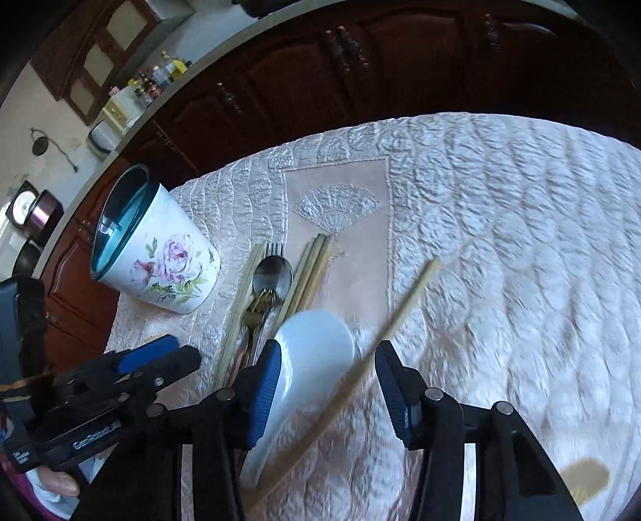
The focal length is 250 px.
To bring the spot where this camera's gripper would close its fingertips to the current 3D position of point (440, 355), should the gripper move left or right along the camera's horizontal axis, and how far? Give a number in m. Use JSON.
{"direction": "right", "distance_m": 0.068}

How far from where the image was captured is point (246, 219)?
0.823 ft

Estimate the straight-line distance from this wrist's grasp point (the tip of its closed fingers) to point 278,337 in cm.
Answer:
5.0

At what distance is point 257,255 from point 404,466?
0.206m

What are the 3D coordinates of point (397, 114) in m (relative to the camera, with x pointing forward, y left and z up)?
(0.607, -0.231, 0.529)

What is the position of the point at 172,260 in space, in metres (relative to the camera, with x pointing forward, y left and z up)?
(0.196, 0.138, 0.023)

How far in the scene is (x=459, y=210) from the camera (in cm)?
15.4

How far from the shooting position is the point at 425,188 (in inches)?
6.47

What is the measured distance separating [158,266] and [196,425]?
175mm

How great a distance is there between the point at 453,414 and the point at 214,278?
25.3 cm

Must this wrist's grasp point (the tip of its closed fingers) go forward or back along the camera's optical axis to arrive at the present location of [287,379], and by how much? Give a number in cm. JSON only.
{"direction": "forward", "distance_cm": 3.0}

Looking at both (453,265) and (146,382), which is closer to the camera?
(146,382)

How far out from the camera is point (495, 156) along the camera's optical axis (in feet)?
0.442

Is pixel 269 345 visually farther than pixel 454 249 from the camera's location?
No

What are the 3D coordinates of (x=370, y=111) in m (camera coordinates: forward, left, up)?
(0.623, -0.148, 0.540)

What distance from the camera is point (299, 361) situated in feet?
0.538

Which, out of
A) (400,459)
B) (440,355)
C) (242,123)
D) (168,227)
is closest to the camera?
(400,459)

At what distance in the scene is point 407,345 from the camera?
0.465 feet

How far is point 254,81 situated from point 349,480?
91.7 cm

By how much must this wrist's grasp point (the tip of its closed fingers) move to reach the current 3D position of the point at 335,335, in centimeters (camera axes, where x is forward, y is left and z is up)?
(3.4, -0.8, 0.3)

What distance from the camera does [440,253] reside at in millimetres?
156

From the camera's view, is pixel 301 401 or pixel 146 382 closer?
pixel 146 382

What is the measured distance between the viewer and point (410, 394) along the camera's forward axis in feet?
0.255

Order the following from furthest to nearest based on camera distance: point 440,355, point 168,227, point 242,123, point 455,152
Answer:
point 242,123, point 168,227, point 455,152, point 440,355

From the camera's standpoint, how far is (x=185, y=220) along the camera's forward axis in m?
0.214

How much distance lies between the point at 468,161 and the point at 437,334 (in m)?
0.130

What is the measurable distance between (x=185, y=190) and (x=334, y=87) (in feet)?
1.879
